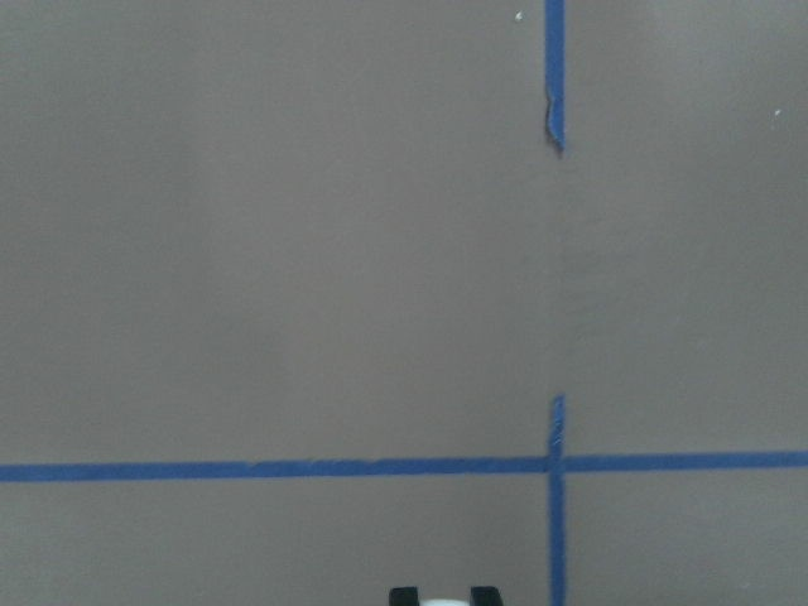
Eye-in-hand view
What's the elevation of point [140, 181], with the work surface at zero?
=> approximately 0.000 m
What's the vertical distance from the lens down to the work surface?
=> approximately 0.324 m
